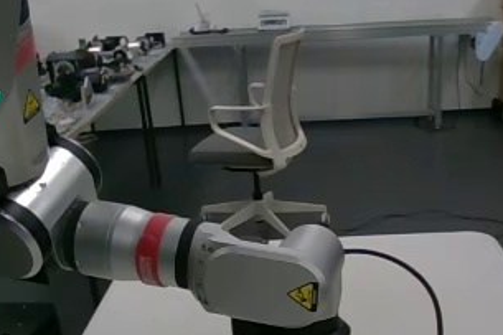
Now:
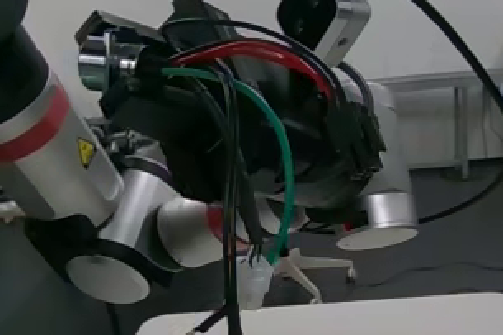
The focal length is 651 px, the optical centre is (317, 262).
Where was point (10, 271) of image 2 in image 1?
out of view
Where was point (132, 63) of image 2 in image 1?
moved
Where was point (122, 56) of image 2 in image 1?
moved
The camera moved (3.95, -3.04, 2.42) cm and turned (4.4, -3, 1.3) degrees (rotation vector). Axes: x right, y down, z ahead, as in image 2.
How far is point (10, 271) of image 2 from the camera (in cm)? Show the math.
Same point in image 1: out of view, so can't triangulate
Depth ~ 392.9 cm
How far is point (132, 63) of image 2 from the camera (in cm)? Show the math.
Same point in image 1: it moved, so can't triangulate
Depth ~ 31.5 cm
